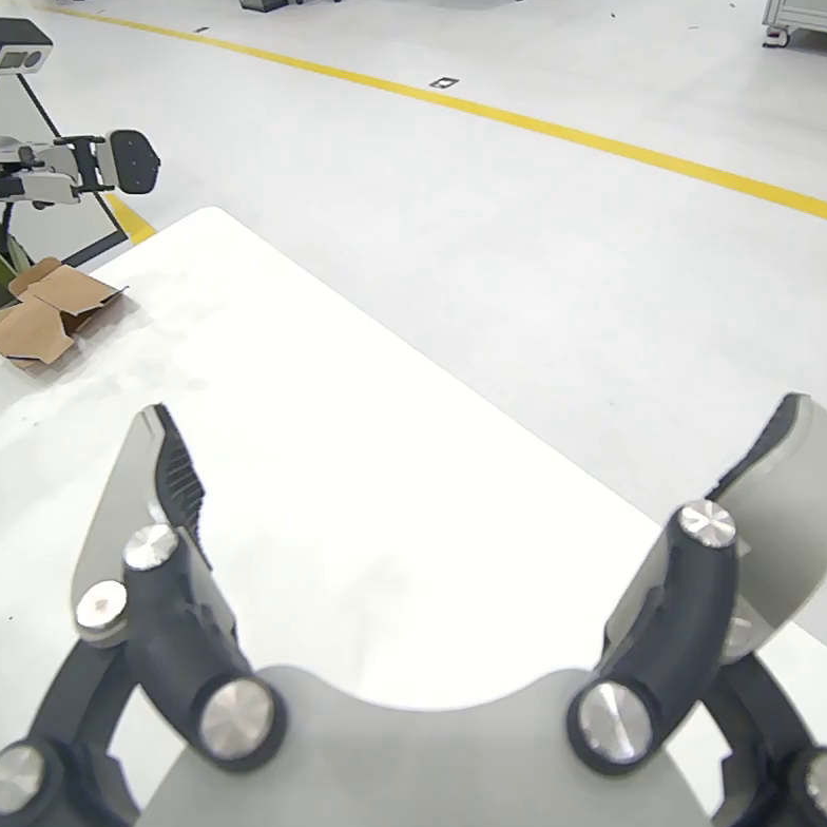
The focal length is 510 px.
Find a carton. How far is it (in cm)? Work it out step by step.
Location: (56, 300)
Edges: (1, 355), (82, 272)
Size in pixels = sqrt((82 - 1)^2 + (355 - 272)^2) = 116 px
Real size: about 13.6 cm
Distance = focal length * real size / size in pixels = 510 * 13.6 / 116 = 59.8 cm
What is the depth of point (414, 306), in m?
1.463
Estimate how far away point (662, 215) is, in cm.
162.6
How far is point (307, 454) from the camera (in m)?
0.466
